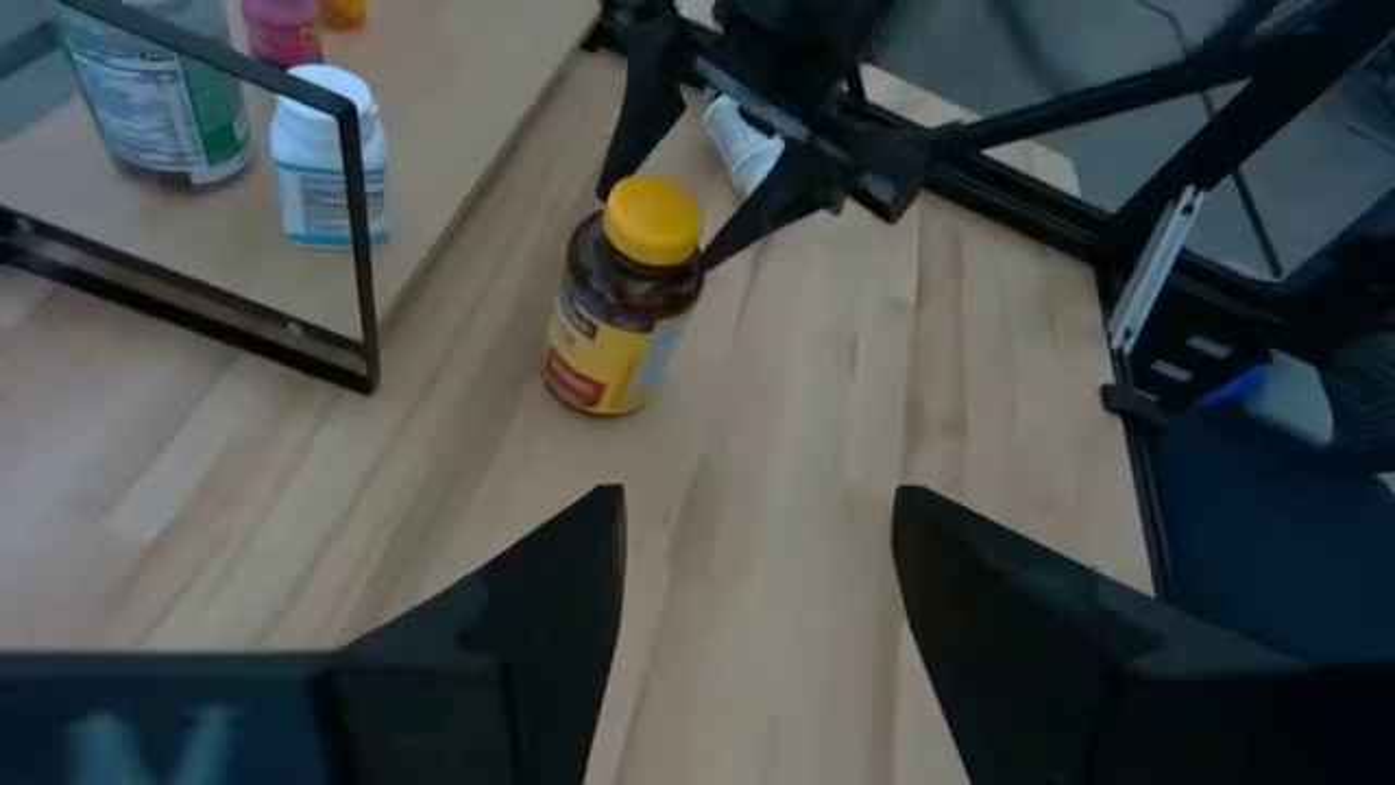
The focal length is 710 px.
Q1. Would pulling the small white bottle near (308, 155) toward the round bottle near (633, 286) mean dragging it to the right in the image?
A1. yes

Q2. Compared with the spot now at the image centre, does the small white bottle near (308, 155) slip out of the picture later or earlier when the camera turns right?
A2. earlier

